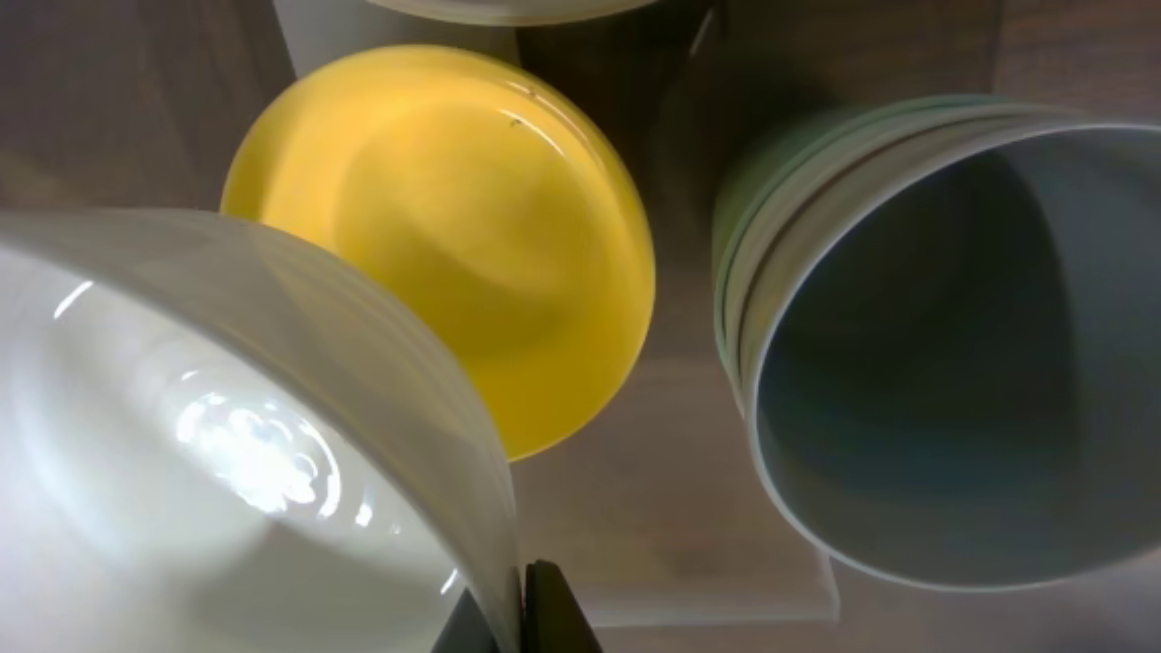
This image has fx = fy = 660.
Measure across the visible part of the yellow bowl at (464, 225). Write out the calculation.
Actual size ≈ 11.2 cm
Opposite edges: (307, 77), (634, 364)
Size in pixels = √((634 - 307)² + (364 - 77)²) = 435 px
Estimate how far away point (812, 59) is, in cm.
19.3
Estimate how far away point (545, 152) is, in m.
0.20
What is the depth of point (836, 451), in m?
0.15
